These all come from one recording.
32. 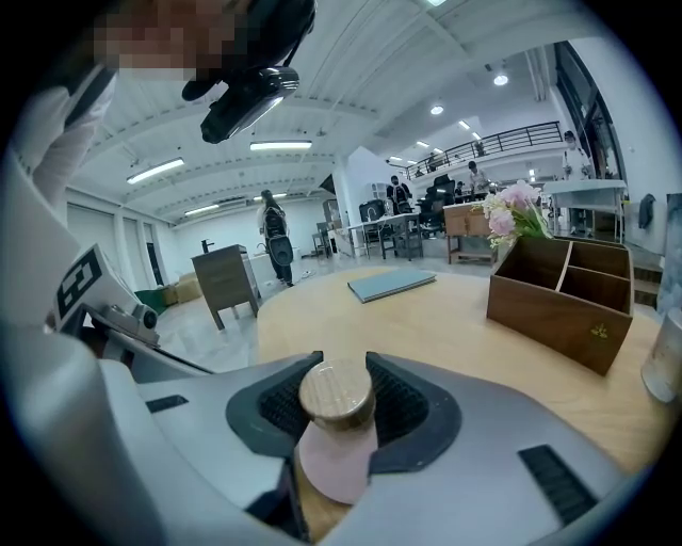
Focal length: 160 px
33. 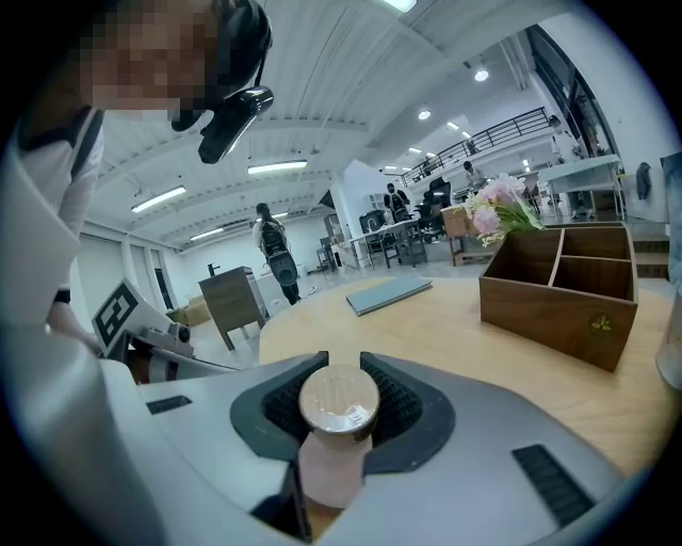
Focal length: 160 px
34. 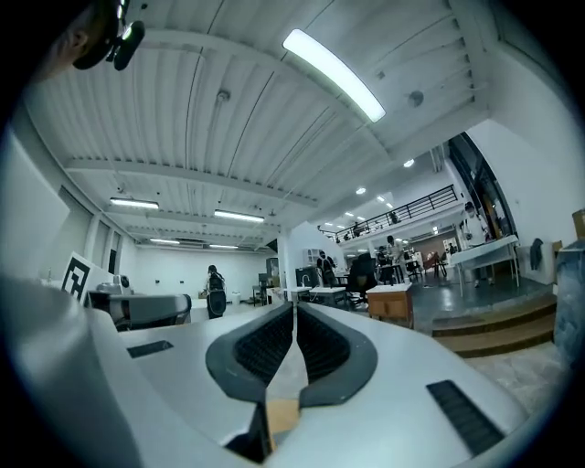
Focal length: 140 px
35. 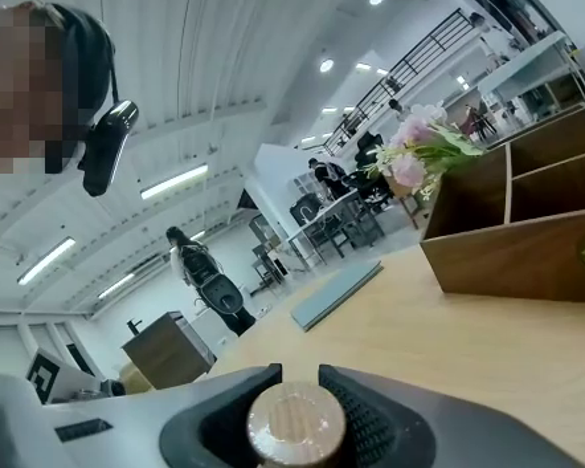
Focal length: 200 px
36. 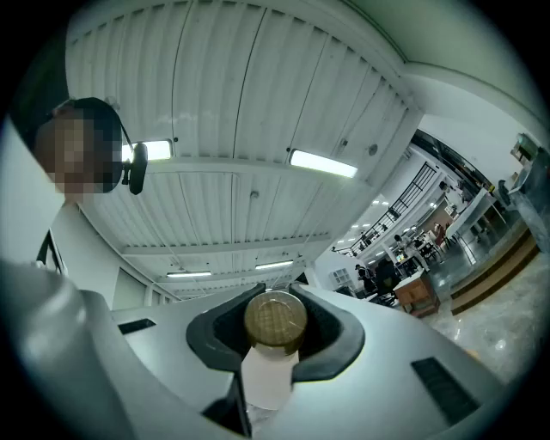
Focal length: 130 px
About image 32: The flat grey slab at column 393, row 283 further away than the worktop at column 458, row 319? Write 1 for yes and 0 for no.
1

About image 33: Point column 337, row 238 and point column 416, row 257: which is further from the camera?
When point column 337, row 238 and point column 416, row 257 are compared by camera distance, the farther is point column 337, row 238.

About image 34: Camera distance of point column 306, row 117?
The range from the camera to point column 306, row 117 is 136cm.

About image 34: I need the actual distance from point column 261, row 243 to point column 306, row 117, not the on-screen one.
Straight-line distance, point column 261, row 243 to point column 306, row 117: 426cm.

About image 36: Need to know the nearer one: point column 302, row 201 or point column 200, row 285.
Weighing point column 302, row 201 against point column 200, row 285 for camera distance, the nearer is point column 302, row 201.

